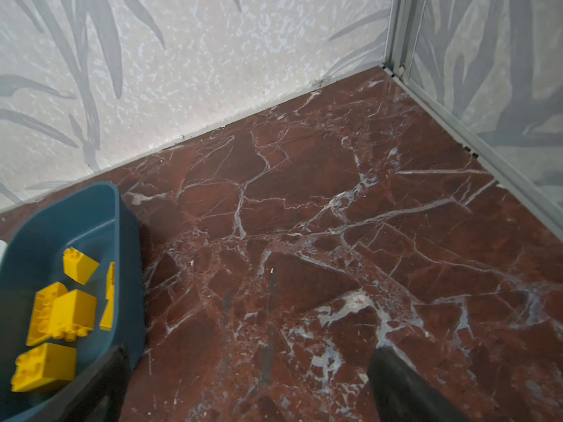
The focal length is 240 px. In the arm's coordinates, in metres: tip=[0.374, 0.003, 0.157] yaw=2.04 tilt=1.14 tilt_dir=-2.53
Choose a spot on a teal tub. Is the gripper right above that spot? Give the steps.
Teal tub: pixel (31, 240)
Spot straight below the gripper: (295, 388)
Gap right in the picture ≈ -0.333 m
Gap up in the picture ≈ 0.168 m
Picture right, in the arm's axes = (cos(yaw), sin(yaw)) = (cos(2.04), sin(2.04)) = (-0.452, 0.892)
Picture up, in the arm's axes = (-sin(yaw), cos(yaw)) = (-0.892, -0.452)
Move = gap right × picture right + gap up × picture up = -0.333 × (-0.452, 0.892) + 0.168 × (-0.892, -0.452) = (0.001, -0.373) m
Goal = tip + move = (0.374, 0.003) + (0.001, -0.373) = (0.375, -0.370) m
Length of the move = √(0.001² + (-0.373)²) = 0.373 m
Lined up (within 0.02 m)? 0.373 ≥ 0.02, so no
